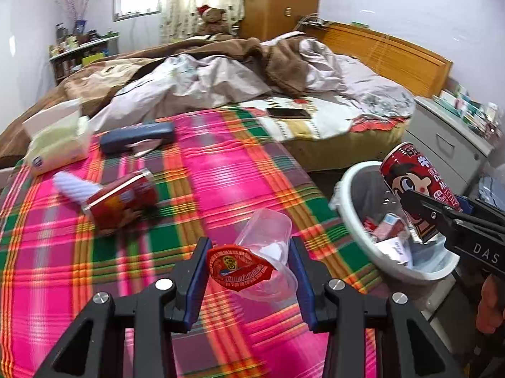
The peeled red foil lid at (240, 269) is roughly 2.7 cm across.
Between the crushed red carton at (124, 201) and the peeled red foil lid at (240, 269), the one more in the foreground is the peeled red foil lid.
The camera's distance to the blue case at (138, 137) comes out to 33.0 cm.
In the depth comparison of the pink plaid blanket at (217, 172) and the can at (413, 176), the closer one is the can.
